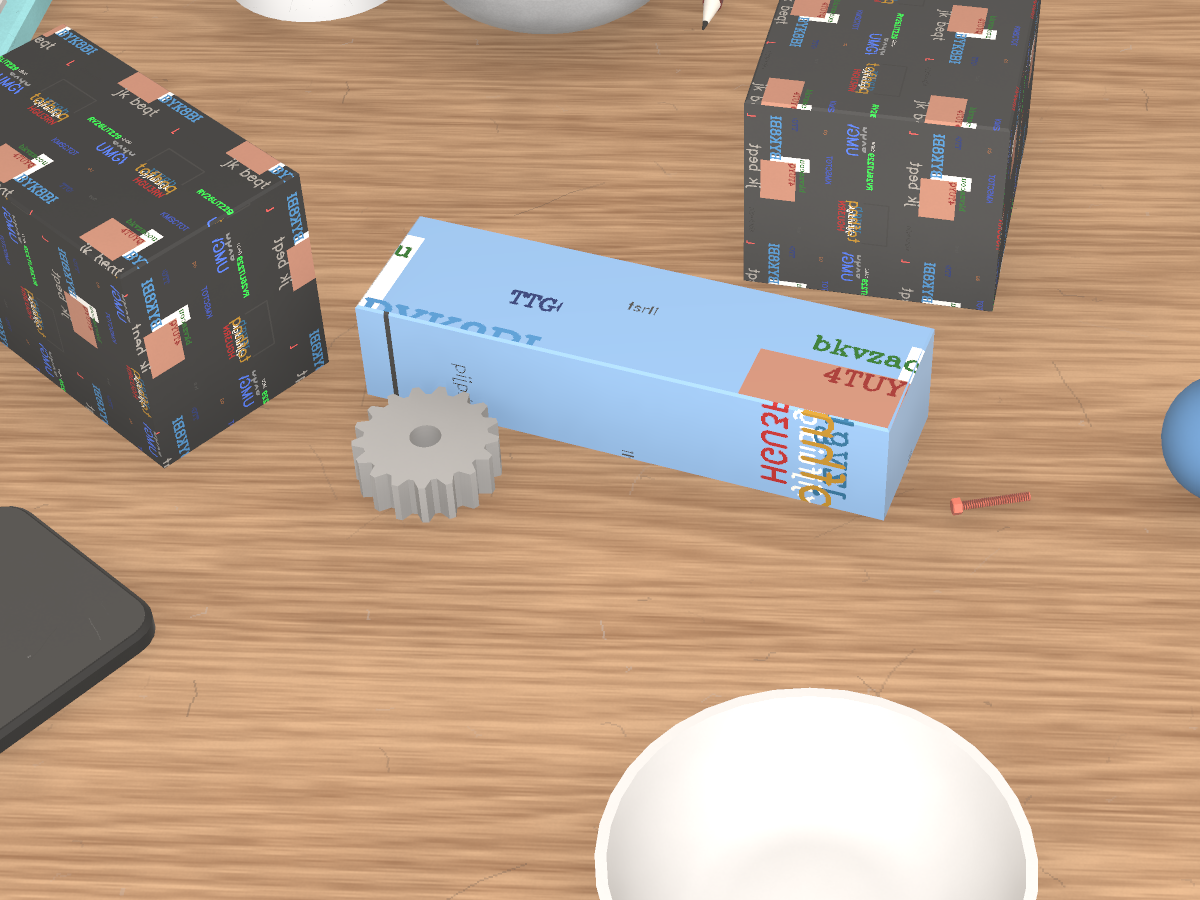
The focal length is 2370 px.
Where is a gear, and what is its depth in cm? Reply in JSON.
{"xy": [427, 454], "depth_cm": 73.0}
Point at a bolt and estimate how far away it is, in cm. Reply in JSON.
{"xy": [986, 502], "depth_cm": 72.1}
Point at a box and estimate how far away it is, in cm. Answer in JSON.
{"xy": [888, 146], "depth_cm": 75.3}
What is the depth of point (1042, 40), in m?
0.902
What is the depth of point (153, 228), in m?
0.712
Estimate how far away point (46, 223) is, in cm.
71.6
